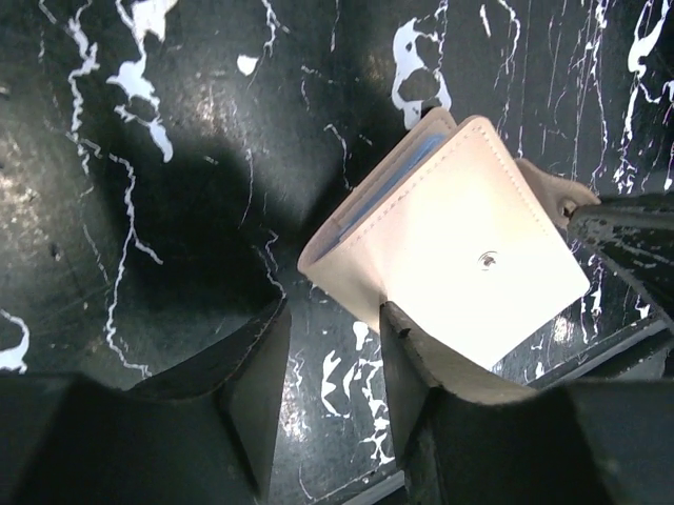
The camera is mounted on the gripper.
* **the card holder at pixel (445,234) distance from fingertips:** 1.9 inches
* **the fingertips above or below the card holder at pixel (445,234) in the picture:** below
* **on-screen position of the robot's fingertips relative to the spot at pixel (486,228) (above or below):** below
